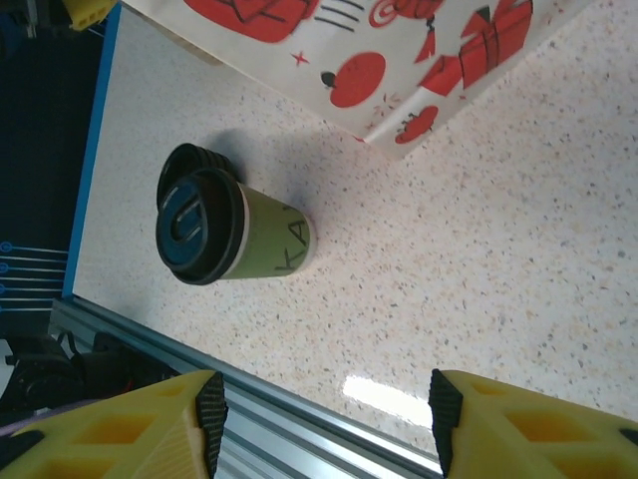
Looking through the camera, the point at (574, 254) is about 0.236 m away.
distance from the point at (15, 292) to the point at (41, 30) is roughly 0.516 m
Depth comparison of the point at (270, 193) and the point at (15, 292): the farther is the point at (15, 292).
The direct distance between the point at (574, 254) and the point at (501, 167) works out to 0.074 m.
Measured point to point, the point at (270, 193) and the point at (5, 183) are 0.558 m apart.
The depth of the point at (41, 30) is 0.369 m.
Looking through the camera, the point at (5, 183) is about 0.666 m away.
